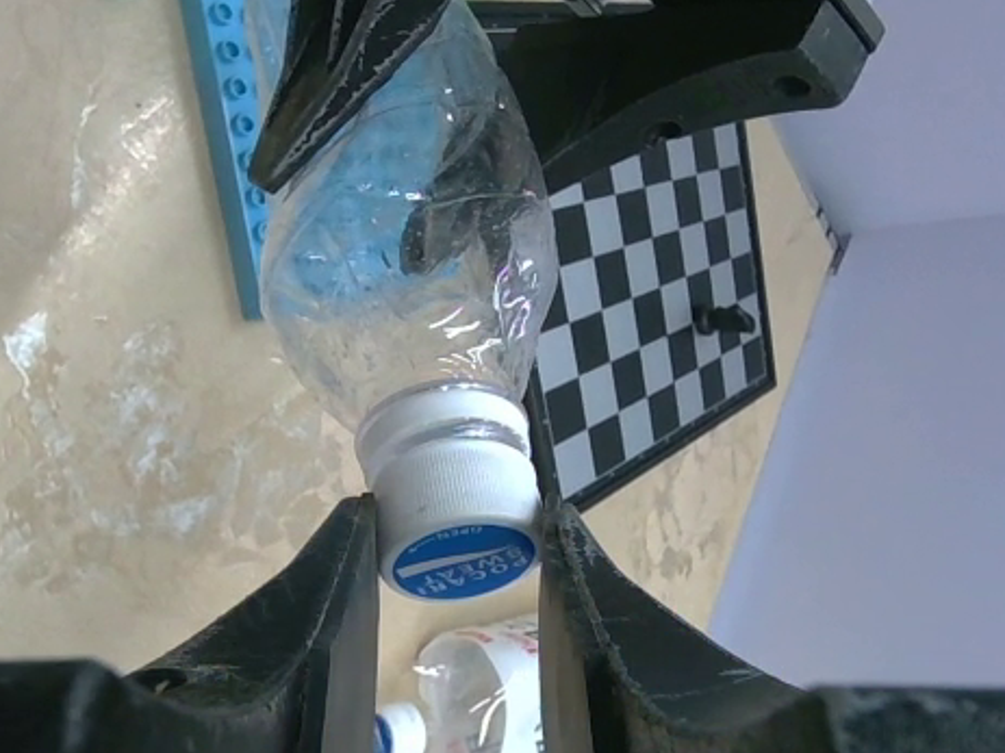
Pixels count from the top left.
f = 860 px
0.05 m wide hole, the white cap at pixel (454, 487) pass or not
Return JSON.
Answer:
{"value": true}
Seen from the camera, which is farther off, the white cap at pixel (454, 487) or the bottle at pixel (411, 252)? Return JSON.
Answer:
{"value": "bottle"}
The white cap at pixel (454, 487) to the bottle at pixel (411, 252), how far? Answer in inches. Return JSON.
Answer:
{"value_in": 1.9}
